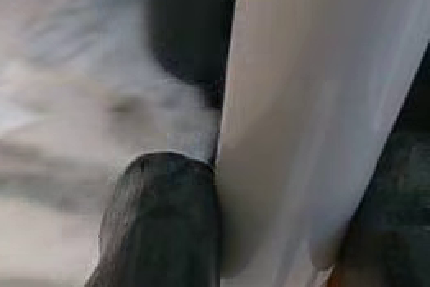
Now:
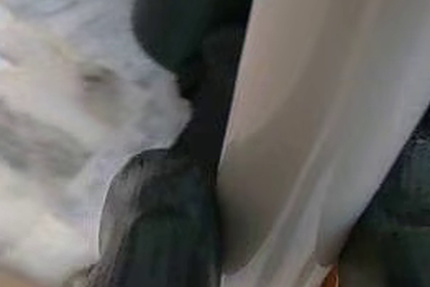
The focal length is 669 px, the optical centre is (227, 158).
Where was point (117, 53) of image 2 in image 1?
[139, 79]
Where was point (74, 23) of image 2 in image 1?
[93, 61]
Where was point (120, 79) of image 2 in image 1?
[147, 104]
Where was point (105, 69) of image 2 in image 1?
[131, 98]
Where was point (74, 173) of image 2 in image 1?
hidden
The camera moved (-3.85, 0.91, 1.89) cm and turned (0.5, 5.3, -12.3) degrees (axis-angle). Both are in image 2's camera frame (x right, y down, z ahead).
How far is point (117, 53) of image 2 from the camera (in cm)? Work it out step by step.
Match in image 1: (139, 79)
Lens distortion: small
With the camera's turn undone = (139, 79) rotated by (-0.5, -5.3, 12.3) degrees = (94, 60)
Parallax in x = 94 - 117 = -23 px
Pixels from centre = 94 - 227 = -133 px
Depth = (focal length · move right - pixels from centre · move ahead) / parallax = (669 · (-3.85) - (-133) · 1.89) / (-23) = (-2575.65 - (-251.37)) / (-23) = -2324.28 / (-23) = 101.1 cm
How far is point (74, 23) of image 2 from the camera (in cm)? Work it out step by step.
Match in image 1: (93, 61)
Lens distortion: small
With the camera's turn undone = (93, 61) rotated by (-0.5, -5.3, 12.3) degrees = (52, 31)
Parallax in x = 52 - 74 = -22 px
Pixels from centre = 52 - 227 = -175 px
Depth = (focal length · move right - pixels from centre · move ahead) / parallax = (669 · (-3.85) - (-175) · 1.89) / (-22) = (-2575.65 - (-330.75)) / (-22) = -2244.9 / (-22) = 102.0 cm
